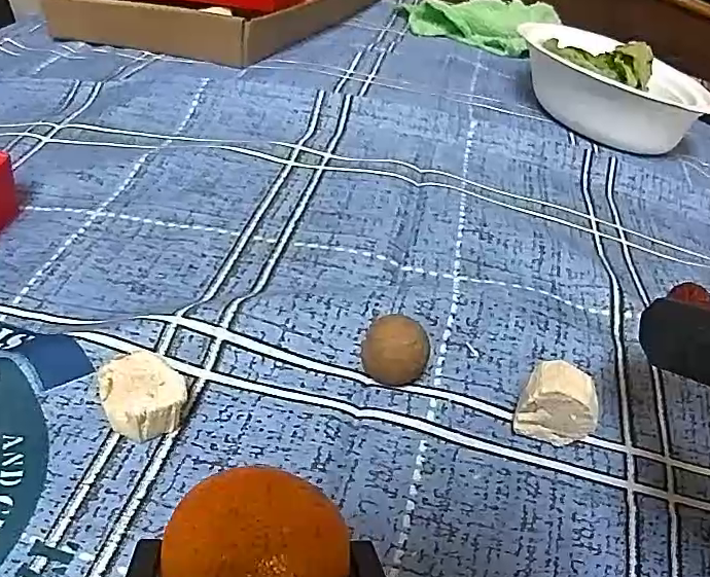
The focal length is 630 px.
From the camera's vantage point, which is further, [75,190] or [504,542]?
[75,190]

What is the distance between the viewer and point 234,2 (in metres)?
0.439

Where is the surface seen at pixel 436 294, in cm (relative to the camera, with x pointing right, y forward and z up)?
(3.1, 24.0, -0.2)

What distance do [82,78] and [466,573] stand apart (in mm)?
393

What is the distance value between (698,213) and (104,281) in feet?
1.079

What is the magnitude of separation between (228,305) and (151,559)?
0.423 ft

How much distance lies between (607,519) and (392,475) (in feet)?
0.222

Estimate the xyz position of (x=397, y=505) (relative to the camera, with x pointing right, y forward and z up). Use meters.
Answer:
(0.013, 0.164, -0.058)

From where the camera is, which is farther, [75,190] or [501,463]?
[75,190]

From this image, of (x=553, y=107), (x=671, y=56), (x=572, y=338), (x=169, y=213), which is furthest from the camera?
(x=671, y=56)

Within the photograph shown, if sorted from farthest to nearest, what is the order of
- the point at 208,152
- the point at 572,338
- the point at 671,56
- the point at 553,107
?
the point at 671,56 > the point at 553,107 > the point at 208,152 > the point at 572,338

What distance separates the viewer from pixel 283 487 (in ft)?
0.336

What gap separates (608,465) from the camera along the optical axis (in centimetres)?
18.6

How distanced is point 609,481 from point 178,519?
0.140 m

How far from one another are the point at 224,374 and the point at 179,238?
81mm

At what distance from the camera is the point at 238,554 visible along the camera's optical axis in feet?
0.299

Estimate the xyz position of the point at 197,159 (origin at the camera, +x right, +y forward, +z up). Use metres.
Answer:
(-0.076, 0.304, 0.065)

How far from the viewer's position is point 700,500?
17.9 centimetres

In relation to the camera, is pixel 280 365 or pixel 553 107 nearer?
pixel 280 365

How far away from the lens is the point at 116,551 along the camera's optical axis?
14.1 centimetres

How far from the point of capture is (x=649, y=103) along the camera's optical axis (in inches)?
14.06

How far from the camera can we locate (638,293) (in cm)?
26.3

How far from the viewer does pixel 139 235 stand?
25.4 centimetres
